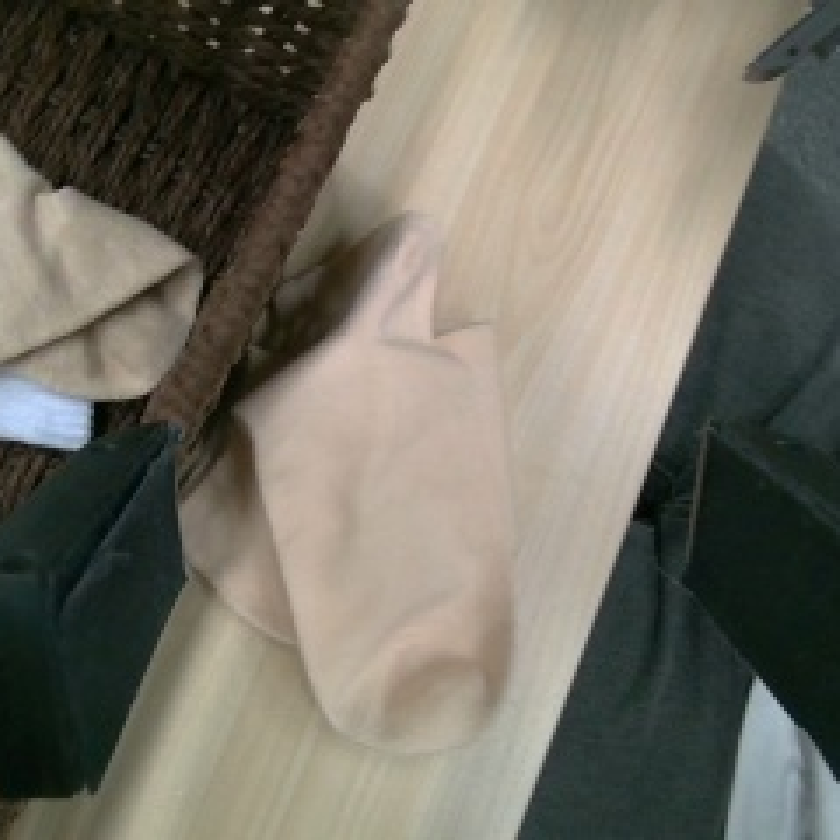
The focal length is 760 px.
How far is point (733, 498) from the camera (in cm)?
8.9
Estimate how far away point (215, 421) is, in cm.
25.2
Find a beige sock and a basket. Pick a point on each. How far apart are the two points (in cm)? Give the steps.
Beige sock: pixel (351, 502), depth ≈ 24.7 cm
Basket: pixel (176, 103), depth ≈ 25.4 cm
Offset in the image plane ≈ 14.5 cm
Depth offset = 25.4 - 24.7 = 0.7 cm
Total distance = sqrt(offset in the image plane^2 + depth offset^2) = sqrt(14.5^2 + 0.7^2) = 14.5 cm
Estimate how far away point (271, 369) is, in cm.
25.4
